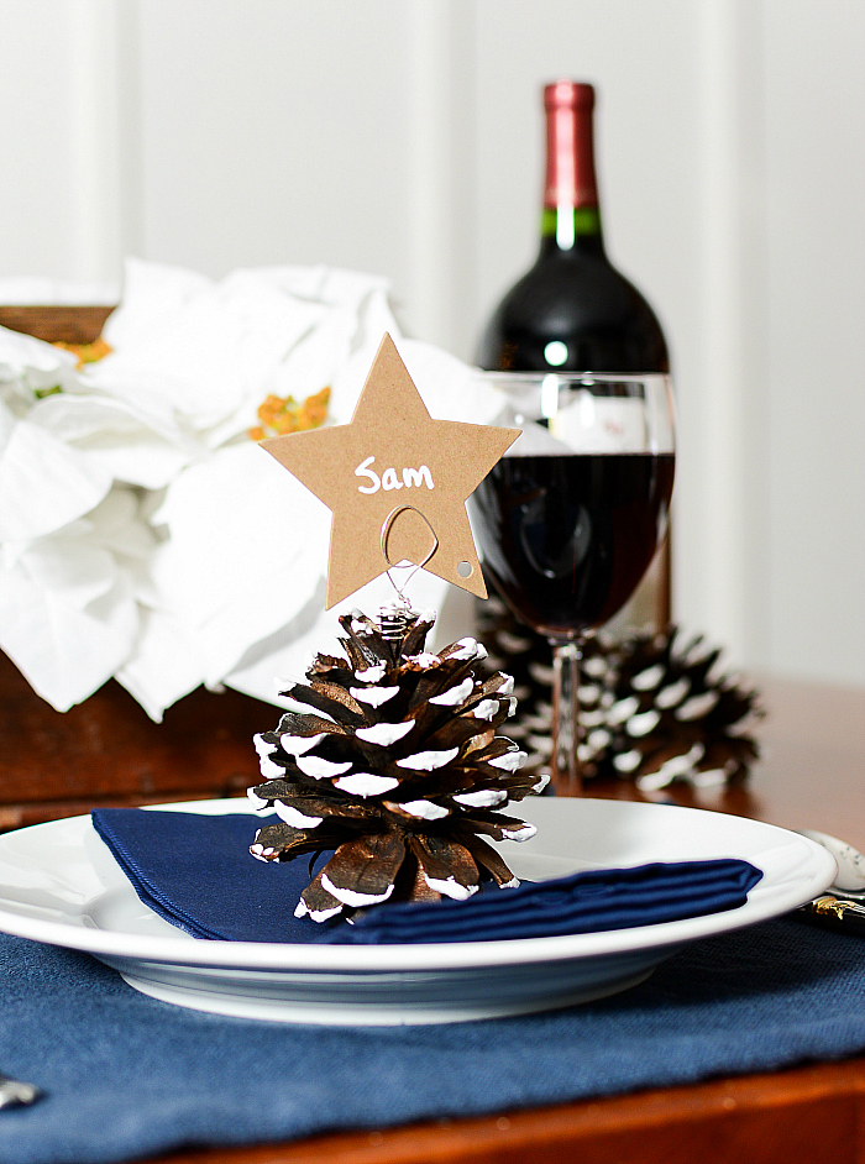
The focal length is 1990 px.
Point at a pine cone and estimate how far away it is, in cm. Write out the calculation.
Location: (393, 770)
Opposite edges: (349, 913), (430, 619)
Span in the image = √((430 − 349)² + (913 − 619)²) = 305 px
True span ≈ 8.5 cm
Distance = focal length × true span / span in the image = 1990 × 8.5 / 305 = 55.5 cm
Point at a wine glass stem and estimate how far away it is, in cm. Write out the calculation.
Location: (566, 719)
Opposite edges: (565, 643), (566, 795)
Span in the image = √((566 − 565)² + (795 − 643)²) = 152 px
True span ≈ 5.5 cm
Distance = focal length × true span / span in the image = 1990 × 5.5 / 152 = 72.0 cm
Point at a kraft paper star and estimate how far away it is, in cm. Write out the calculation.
Location: (394, 483)
Opposite edges: (382, 340), (431, 572)
Span in the image = √((431 − 382)² + (572 − 340)²) = 237 px
True span ≈ 7.0 cm
Distance = focal length × true span / span in the image = 1990 × 7.0 / 237 = 58.8 cm
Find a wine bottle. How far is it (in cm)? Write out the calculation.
Location: (577, 295)
Opposite edges: (544, 88), (629, 625)
Span in the image = √((629 − 544)² + (625 − 88)²) = 544 px
True span ≈ 23.7 cm
Distance = focal length × true span / span in the image = 1990 × 23.7 / 544 = 86.7 cm
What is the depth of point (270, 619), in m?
0.711
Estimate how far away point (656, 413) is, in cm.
69.5
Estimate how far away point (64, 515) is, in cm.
69.2
